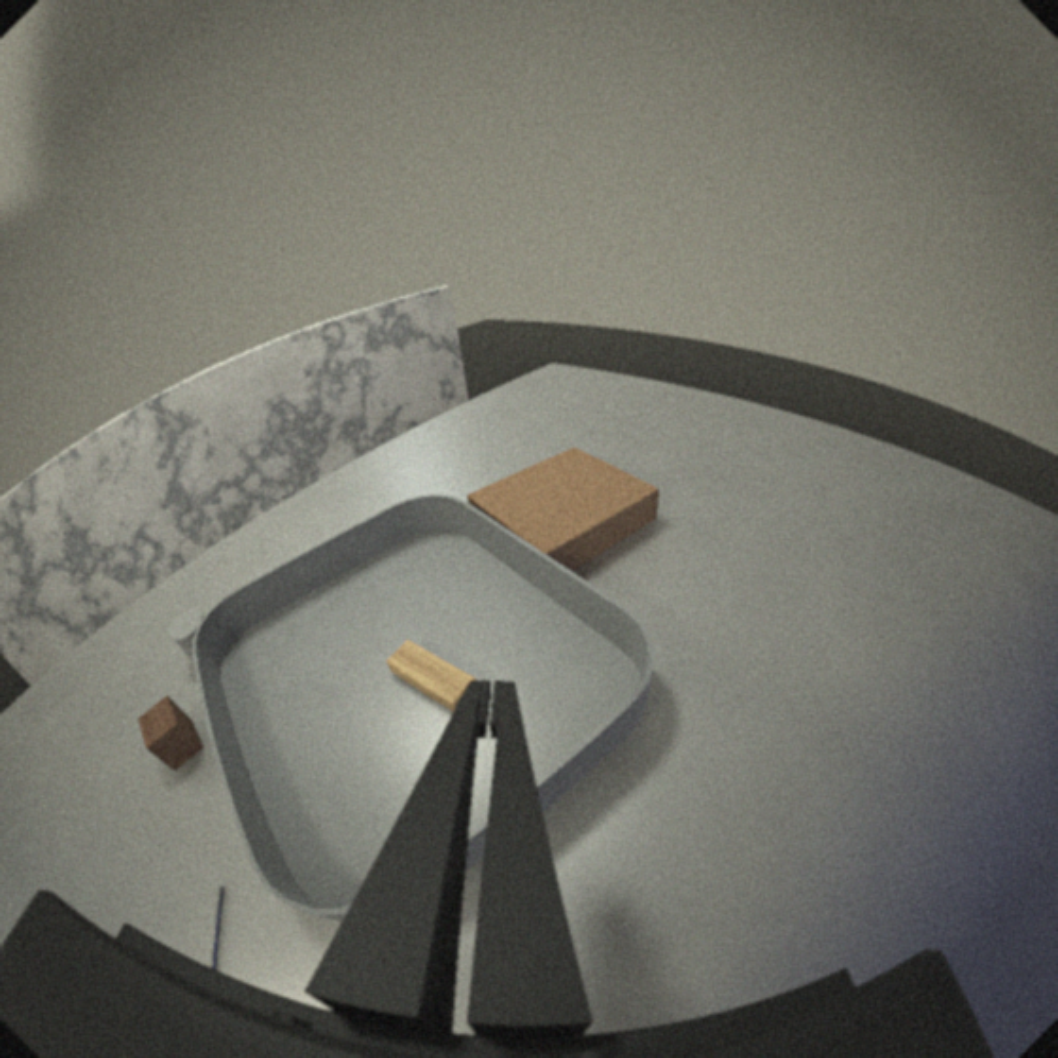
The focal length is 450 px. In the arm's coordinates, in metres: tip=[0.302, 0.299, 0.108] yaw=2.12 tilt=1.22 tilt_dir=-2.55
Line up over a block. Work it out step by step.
Block: pixel (429, 673)
Going straight down, the gripper lands at: (525, 791)
Gap right in the image ≈ -0.050 m
Gap up in the image ≈ 0.061 m
Image right, in the arm's axes = (cos(yaw), sin(yaw)) = (cos(2.12), sin(2.12)) = (-0.522, 0.853)
Image up, in the arm's axes = (-sin(yaw), cos(yaw)) = (-0.853, -0.522)
Move = gap right × image right + gap up × image up = -0.050 × (-0.522, 0.853) + 0.061 × (-0.853, -0.522) = (-0.026, -0.074) m
Goal = tip + move = (0.302, 0.299) + (-0.026, -0.074) = (0.276, 0.225) m
Length of the move = √((-0.026)² + (-0.074)²) = 0.078 m
Lined up before the move (within 0.02 m)? 0.078 ≥ 0.02, so no
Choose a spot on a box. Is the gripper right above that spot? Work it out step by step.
Box: pixel (569, 505)
Going straight down, the gripper lands at: (525, 791)
Gap right in the image ≈ 0.033 m
Gap up in the image ≈ 0.188 m
Image right, in the arm's axes = (cos(yaw), sin(yaw)) = (cos(2.12), sin(2.12)) = (-0.522, 0.853)
Image up, in the arm's axes = (-sin(yaw), cos(yaw)) = (-0.853, -0.522)
Move = gap right × image right + gap up × image up = 0.033 × (-0.522, 0.853) + 0.188 × (-0.853, -0.522) = (-0.178, -0.070) m
Goal = tip + move = (0.302, 0.299) + (-0.178, -0.070) = (0.124, 0.229) m
Length of the move = √((-0.178)² + (-0.070)²) = 0.191 m
Lined up (within 0.02 m)? 0.191 ≥ 0.02, so no
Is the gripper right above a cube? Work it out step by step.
Cube: pixel (169, 733)
Going straight down, the gripper lands at: (525, 791)
Gap right in the image ≈ -0.201 m
Gap up in the image ≈ -0.001 m
Image right, in the arm's axes = (cos(yaw), sin(yaw)) = (cos(2.12), sin(2.12)) = (-0.522, 0.853)
Image up, in the arm's axes = (-sin(yaw), cos(yaw)) = (-0.853, -0.522)
Move = gap right × image right + gap up × image up = -0.201 × (-0.522, 0.853) + (-0.001) × (-0.853, -0.522) = (0.106, -0.171) m
Goal = tip + move = (0.302, 0.299) + (0.106, -0.171) = (0.408, 0.128) m
Length of the move = √(0.106² + (-0.171)²) = 0.201 m
Lined up (within 0.02 m)? 0.201 ≥ 0.02, so no
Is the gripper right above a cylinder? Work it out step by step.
Cylinder: pixel (186, 630)
Going straight down, the gripper lands at: (525, 791)
Gap right in the image ≈ -0.230 m
Gap up in the image ≈ 0.075 m
Image right, in the arm's axes = (cos(yaw), sin(yaw)) = (cos(2.12), sin(2.12)) = (-0.522, 0.853)
Image up, in the arm's axes = (-sin(yaw), cos(yaw)) = (-0.853, -0.522)
Move = gap right × image right + gap up × image up = -0.230 × (-0.522, 0.853) + 0.075 × (-0.853, -0.522) = (0.056, -0.235) m
Goal = tip + move = (0.302, 0.299) + (0.056, -0.235) = (0.358, 0.064) m
Length of the move = √(0.056² + (-0.235)²) = 0.242 m
Lined up (within 0.02 m)? 0.242 ≥ 0.02, so no
